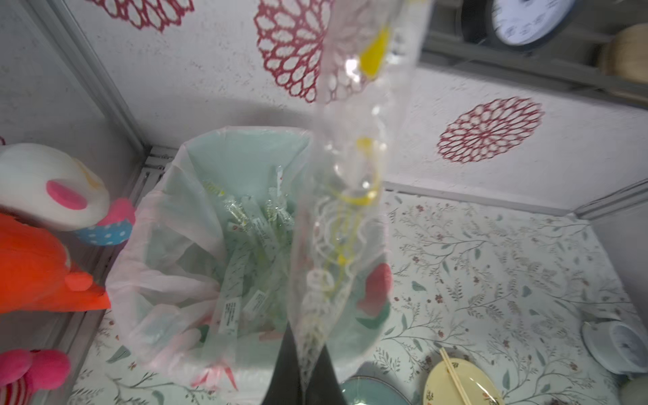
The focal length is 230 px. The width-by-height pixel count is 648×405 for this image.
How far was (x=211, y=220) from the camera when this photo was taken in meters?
0.28

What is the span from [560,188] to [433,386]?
0.59 metres

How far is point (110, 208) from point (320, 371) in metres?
0.40

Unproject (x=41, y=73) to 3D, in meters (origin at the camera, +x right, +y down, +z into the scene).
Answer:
(-0.371, -0.166, 0.314)

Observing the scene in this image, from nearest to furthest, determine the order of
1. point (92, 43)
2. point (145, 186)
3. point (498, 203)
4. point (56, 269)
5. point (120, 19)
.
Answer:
point (56, 269)
point (120, 19)
point (92, 43)
point (145, 186)
point (498, 203)

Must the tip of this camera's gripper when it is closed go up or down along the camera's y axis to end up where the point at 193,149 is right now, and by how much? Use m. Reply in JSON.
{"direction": "up", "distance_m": 0.099}

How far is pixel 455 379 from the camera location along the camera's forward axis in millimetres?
386

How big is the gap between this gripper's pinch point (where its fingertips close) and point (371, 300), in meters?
0.12

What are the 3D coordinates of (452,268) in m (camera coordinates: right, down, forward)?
(0.314, 0.139, 0.491)

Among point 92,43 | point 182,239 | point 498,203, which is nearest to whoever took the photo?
point 182,239

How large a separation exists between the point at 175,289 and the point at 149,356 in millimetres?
51

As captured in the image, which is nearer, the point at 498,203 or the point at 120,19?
the point at 120,19

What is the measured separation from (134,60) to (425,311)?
0.66 m

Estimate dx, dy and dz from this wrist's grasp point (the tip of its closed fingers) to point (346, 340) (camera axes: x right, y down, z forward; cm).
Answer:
(2.9, 5.2, 8.2)

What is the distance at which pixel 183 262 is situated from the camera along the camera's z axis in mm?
232

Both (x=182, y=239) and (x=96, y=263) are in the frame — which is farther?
(x=96, y=263)

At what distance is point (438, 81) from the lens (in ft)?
1.22

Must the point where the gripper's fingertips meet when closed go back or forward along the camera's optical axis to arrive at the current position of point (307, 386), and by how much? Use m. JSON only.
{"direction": "back", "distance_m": 0.033}

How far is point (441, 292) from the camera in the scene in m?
0.46

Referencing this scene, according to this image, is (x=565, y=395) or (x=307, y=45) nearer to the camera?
(x=307, y=45)

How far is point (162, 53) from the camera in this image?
355 mm

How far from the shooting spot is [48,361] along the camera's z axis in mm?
287

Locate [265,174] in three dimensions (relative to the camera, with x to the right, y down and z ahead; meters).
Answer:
(-0.055, -0.031, 0.291)

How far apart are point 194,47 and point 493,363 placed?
0.72 meters

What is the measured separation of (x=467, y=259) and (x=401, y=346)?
0.24m

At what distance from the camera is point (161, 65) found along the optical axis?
14.70 inches

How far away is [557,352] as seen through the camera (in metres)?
0.44
